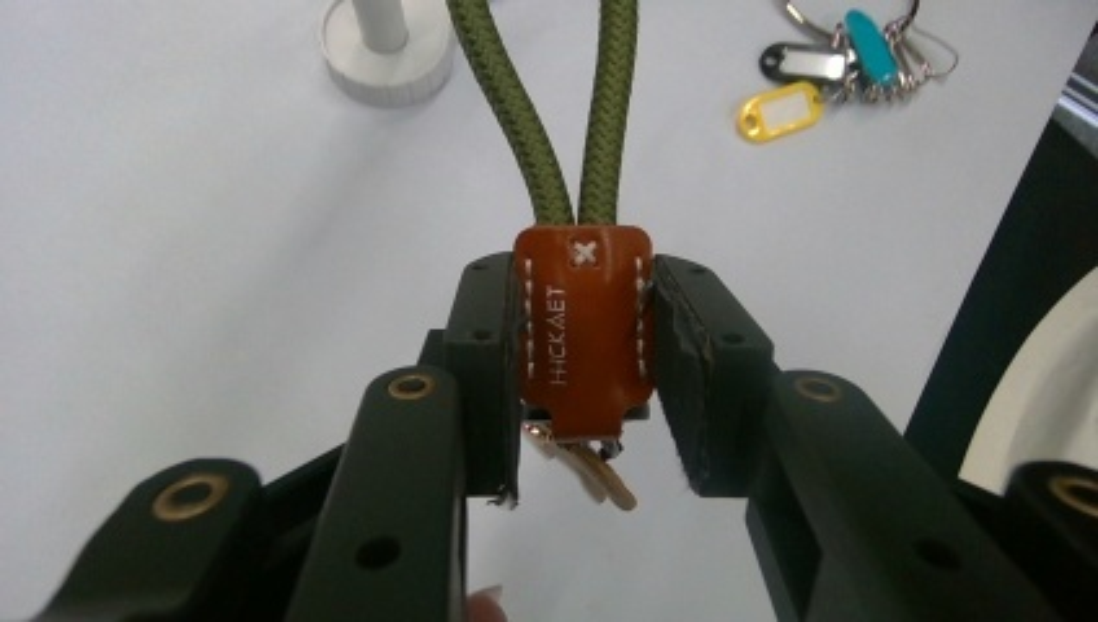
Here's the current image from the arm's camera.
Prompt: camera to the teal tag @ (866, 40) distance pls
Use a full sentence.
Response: The teal tag @ (866, 40) sits 27.7 centimetres from the camera.

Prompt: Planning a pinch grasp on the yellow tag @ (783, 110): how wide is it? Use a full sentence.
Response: The yellow tag @ (783, 110) measures 2.1 centimetres across.

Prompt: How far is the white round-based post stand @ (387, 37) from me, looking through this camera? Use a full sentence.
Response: As far as I can tell, the white round-based post stand @ (387, 37) is 24.5 centimetres from the camera.

